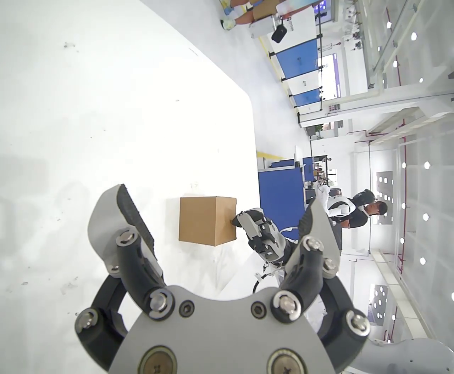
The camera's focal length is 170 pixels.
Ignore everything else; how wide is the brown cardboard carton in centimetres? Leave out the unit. 9.3
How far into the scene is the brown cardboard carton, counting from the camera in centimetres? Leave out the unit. 28.4
